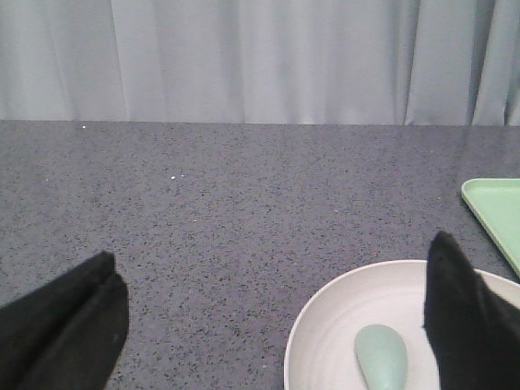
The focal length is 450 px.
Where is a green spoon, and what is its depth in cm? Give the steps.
Pixel: (380, 348)
Edges: (364, 378), (405, 378)
Size in the image = 405 − 364 = 41 px
Actual size ≈ 2.7 cm
Distance = focal length × actual size ÷ size in the image = 450 × 2.7 ÷ 41 = 29.6 cm
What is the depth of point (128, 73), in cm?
68.0
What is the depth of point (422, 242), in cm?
45.6
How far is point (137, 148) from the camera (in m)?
0.632
